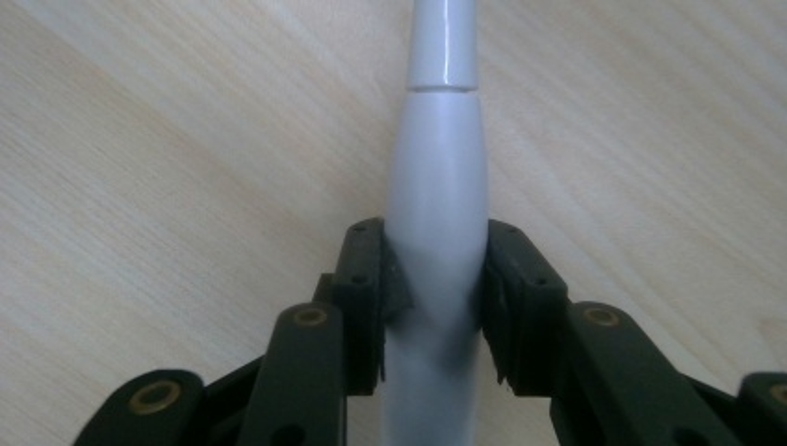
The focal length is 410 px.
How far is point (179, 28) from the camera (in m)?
0.12
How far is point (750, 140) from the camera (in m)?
0.13
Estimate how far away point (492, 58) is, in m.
0.12
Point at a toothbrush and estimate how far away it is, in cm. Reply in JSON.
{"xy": [435, 212], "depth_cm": 8.5}
